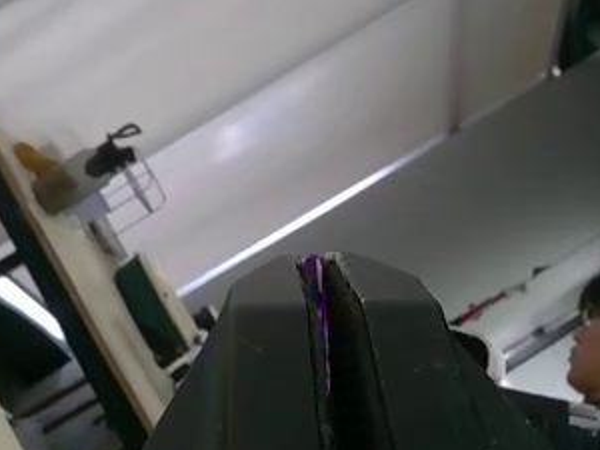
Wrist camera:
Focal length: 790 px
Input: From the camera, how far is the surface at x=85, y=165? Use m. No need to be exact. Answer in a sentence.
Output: Looking through the camera, the surface at x=85, y=165 is about 1.4 metres away.
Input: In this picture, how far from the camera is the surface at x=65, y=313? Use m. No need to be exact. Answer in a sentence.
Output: Looking through the camera, the surface at x=65, y=313 is about 1.2 metres away.
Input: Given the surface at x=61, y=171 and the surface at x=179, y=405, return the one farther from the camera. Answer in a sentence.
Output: Looking at the surface at x=61, y=171 and the surface at x=179, y=405, the one further back is the surface at x=61, y=171.
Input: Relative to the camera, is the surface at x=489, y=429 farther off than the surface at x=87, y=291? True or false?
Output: False.
